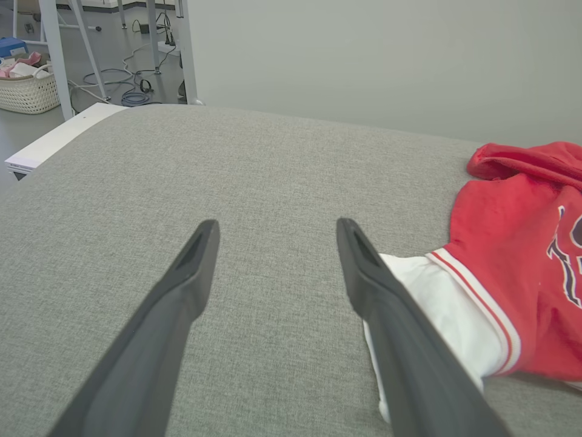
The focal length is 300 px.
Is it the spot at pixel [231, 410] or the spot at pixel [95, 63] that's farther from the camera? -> spot at pixel [95, 63]
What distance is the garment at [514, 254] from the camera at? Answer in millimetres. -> 232
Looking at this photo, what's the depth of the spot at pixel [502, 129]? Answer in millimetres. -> 619
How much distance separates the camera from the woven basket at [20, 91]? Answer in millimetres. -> 961
